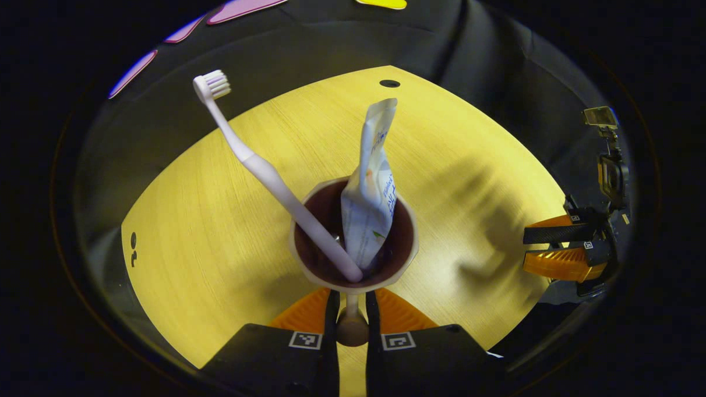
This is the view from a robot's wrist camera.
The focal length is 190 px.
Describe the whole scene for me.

A wide, curved view looks down on a yellowish wooden table with dark fabric-like material around it. A black and orange gripper is at the bottom, by a cup holding a pale brush and a crinkled white tube or packet. Another black and orange gripper is at the right.

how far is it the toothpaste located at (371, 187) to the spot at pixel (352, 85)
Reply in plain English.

About 43.7 cm apart.

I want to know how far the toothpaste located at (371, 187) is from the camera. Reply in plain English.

I'd estimate 9.3 cm.

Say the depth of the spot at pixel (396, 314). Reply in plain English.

That's 8.9 cm.

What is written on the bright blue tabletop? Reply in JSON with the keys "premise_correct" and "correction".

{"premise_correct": false, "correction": "The tabletop is yellowish wood, not bright blue."}

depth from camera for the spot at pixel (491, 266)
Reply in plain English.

20.6 cm or so.

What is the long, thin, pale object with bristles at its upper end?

It is a toothbrush.

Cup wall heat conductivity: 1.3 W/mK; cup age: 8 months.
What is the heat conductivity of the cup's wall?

The cup wall's heat conductivity is 1.3 W/mK.

